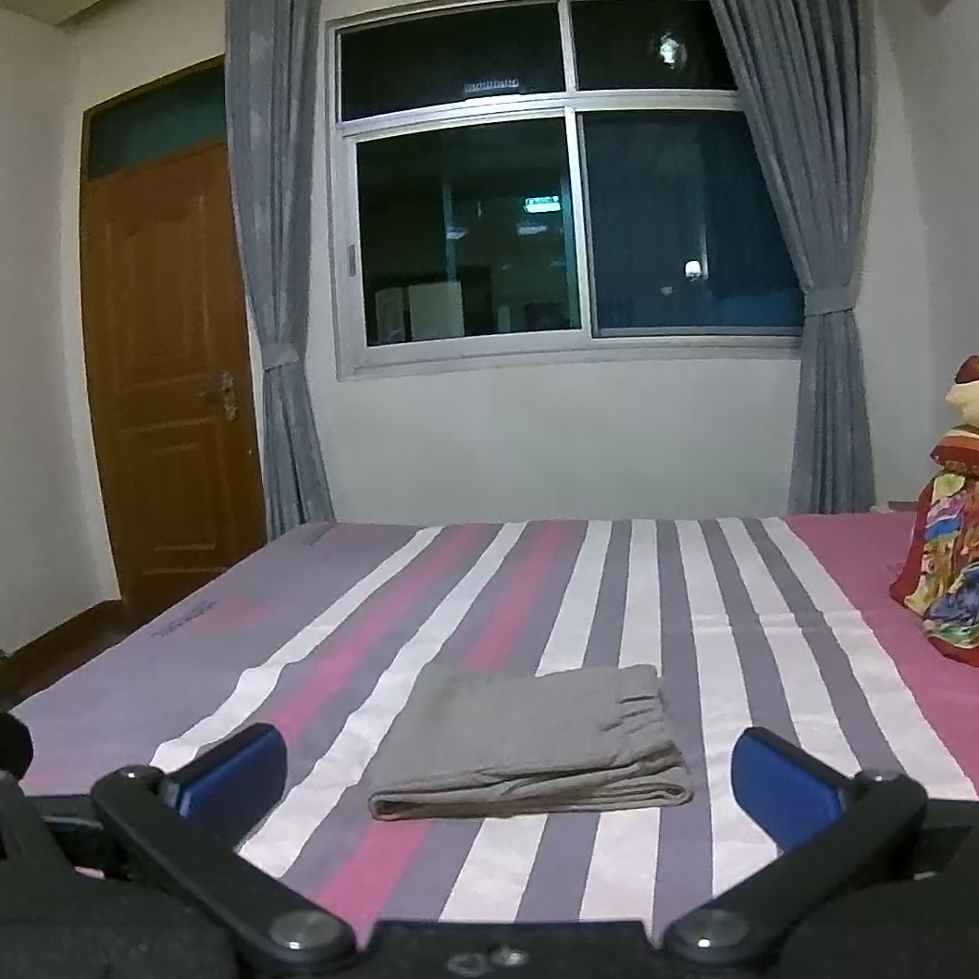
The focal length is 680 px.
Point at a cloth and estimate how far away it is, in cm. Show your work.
Pixel: (475, 745)
Opposite edges: (381, 743), (671, 733)
Size in the image = sqrt((671 - 381)**2 + (743 - 733)**2) = 290 px
True size ~ 28.5 cm
Distance = focal length * true size / size in the image = 680 * 28.5 / 290 = 66.8 cm
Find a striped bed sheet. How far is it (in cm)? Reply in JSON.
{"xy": [773, 625], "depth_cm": 92.4}
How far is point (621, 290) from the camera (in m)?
2.023
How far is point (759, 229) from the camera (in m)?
1.908
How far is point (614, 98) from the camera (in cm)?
183.2
